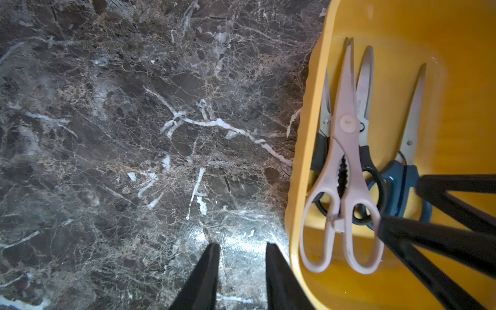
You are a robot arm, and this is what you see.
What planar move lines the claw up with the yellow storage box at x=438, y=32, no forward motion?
right: 7.4 inches; up: 4.3 inches
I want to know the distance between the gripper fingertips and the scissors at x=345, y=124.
about 5.4 inches
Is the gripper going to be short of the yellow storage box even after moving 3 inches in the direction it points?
yes
